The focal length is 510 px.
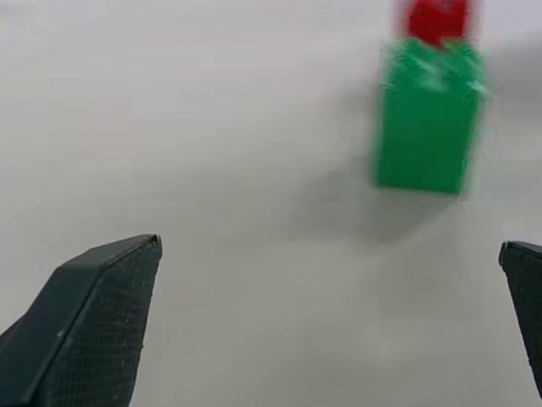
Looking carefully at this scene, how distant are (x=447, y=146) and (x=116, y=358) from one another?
130 millimetres

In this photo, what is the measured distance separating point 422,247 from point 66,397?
0.114 meters

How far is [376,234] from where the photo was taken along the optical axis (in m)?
0.159

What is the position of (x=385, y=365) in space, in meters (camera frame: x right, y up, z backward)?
(0.026, -0.036, -0.112)

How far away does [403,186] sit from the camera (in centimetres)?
18.0

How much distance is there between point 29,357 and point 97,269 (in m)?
0.018

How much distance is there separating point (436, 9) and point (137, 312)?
19.7 cm

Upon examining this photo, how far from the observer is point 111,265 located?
0.258 feet

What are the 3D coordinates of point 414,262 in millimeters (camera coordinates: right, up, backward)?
(42, -17, -146)

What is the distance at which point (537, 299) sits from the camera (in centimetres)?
8.5

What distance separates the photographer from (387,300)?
0.132 m

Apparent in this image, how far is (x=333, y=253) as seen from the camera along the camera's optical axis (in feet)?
0.500

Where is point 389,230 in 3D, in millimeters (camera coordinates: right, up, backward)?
(37, -9, -160)

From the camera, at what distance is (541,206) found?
163 mm

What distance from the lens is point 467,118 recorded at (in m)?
0.162

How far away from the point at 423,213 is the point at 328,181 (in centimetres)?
3.7

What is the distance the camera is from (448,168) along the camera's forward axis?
0.172 metres

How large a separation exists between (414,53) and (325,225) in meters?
0.070
